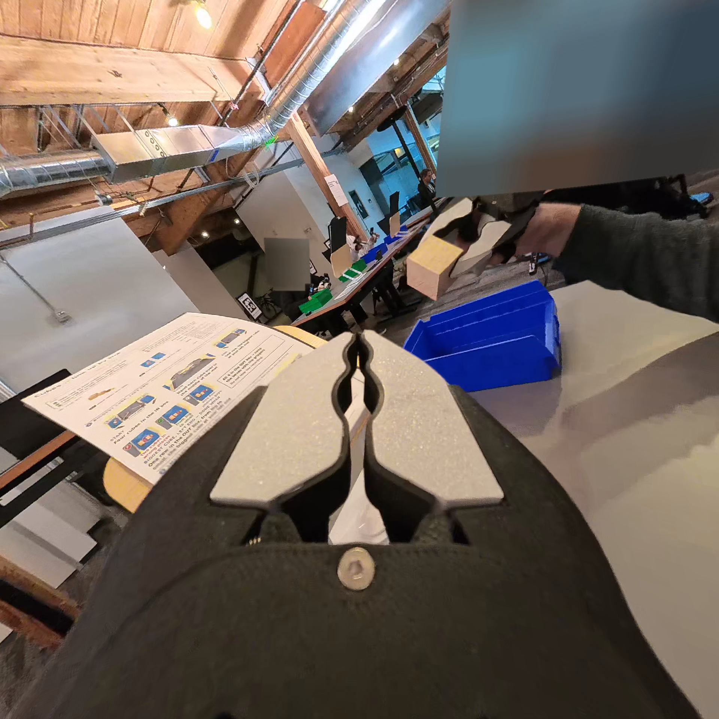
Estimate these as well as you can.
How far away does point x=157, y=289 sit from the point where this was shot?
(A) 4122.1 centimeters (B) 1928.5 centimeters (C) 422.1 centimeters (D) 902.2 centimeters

(C)

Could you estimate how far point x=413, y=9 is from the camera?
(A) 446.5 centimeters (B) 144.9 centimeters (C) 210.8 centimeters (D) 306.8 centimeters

(D)

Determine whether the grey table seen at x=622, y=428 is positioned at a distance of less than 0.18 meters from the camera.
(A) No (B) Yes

(A)

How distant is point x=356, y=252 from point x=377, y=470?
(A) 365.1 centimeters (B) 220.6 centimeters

(A)

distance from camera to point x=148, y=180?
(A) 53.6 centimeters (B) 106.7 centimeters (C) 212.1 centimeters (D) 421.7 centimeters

(D)

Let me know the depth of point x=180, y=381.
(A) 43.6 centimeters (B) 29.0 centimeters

(A)

